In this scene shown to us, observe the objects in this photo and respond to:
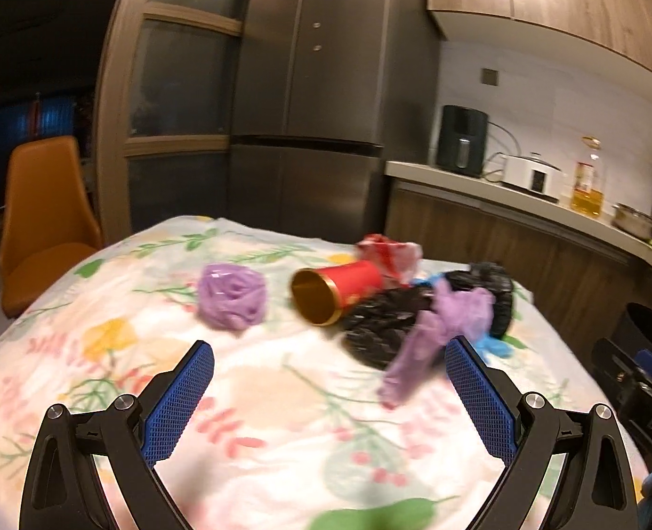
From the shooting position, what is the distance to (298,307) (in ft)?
1.022

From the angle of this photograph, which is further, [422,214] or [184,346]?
[422,214]

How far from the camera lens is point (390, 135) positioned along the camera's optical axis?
2.901 ft

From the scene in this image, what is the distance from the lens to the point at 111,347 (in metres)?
0.197

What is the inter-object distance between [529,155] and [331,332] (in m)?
1.351

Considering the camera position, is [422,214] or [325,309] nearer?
[325,309]

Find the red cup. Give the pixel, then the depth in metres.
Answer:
(336, 293), 0.261 metres

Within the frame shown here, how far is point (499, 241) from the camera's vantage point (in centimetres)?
79.2

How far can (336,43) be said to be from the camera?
744mm

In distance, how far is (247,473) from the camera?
134 millimetres

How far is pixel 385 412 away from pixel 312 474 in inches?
3.03

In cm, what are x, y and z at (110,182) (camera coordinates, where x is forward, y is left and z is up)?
(80.7, 79.7, 30.4)

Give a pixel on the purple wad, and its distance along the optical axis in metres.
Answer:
[232,300], 0.257 metres

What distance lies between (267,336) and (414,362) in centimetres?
13.8

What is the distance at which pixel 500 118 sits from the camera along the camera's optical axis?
3.487ft

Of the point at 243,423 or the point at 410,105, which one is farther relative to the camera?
the point at 410,105

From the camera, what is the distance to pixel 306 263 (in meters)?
0.423

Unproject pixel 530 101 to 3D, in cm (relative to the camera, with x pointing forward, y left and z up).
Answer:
(94.5, -97.8, 78.7)

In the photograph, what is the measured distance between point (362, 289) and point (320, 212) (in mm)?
732
